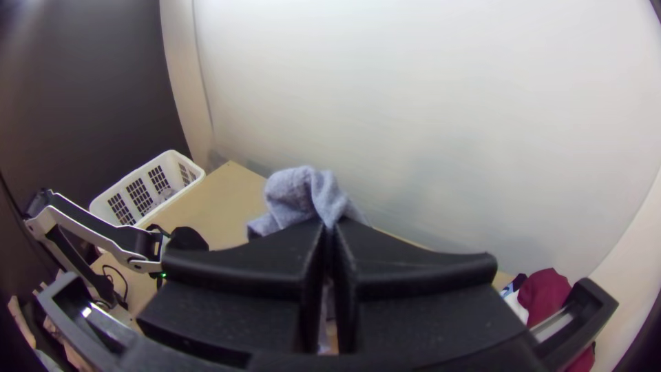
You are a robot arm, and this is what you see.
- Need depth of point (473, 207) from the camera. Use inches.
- About 22.4 in.
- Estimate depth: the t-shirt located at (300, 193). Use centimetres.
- About 10.0 cm.
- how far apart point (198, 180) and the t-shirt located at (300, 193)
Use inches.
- About 33.4 in.
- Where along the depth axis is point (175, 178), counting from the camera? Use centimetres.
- About 101.8 cm.
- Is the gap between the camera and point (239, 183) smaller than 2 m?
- Yes.
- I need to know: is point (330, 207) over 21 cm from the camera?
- No.
